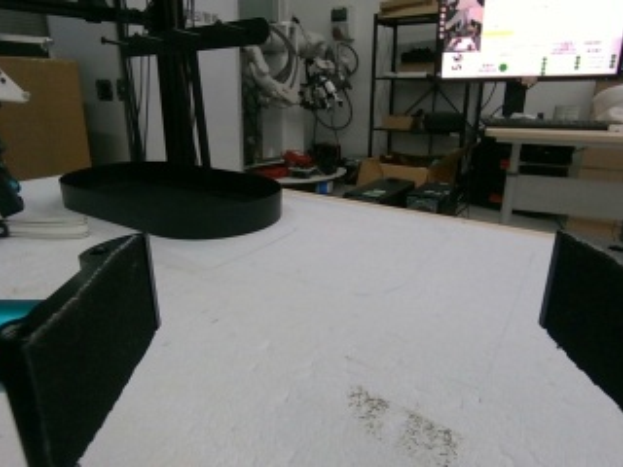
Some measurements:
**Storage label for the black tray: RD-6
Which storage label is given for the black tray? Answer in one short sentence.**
The storage label for the black tray is RD-6.

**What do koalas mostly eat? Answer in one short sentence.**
Koalas mostly eat eucalyptus leaves.

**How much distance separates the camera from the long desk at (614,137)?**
120 centimeters

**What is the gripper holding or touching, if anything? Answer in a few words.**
Nothing

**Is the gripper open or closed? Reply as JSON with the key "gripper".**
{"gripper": "open"}

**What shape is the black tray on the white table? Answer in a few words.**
A long oval

